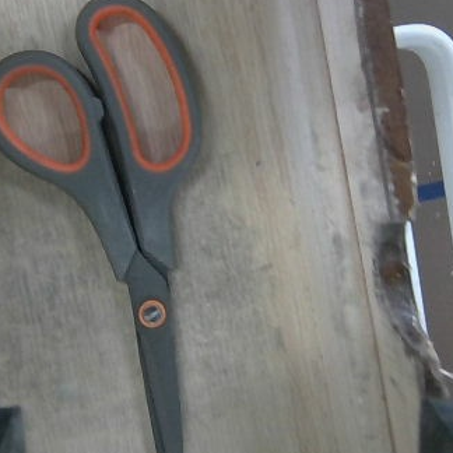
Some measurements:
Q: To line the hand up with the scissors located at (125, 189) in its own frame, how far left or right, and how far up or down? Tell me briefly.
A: It's 2.9 centimetres left and 4.7 centimetres up.
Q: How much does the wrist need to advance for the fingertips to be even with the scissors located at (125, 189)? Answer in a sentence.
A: Moving straight along its axis, the tool tip reaches the level of the scissors located at (125, 189) after 8.9 centimetres.
